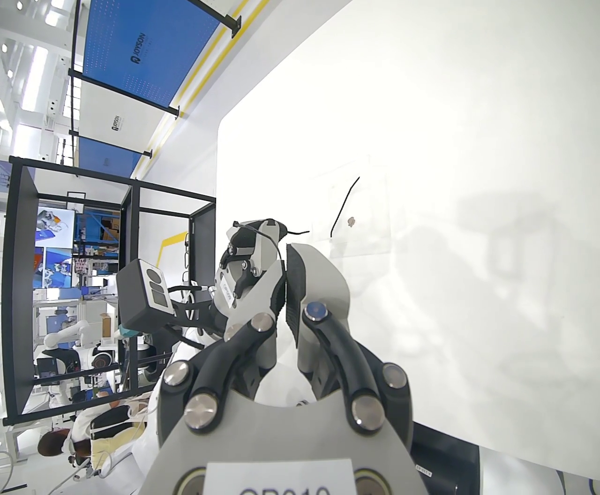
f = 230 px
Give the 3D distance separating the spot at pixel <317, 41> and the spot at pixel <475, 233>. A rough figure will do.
44 centimetres
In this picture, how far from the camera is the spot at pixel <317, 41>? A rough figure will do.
40 centimetres
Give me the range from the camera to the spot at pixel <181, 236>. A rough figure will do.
267 centimetres
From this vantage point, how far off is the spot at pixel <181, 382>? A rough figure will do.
7 centimetres
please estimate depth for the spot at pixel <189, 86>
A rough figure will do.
280 centimetres
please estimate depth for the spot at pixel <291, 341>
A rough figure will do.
41 centimetres
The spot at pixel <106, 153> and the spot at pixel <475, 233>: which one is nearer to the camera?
The spot at pixel <475, 233>
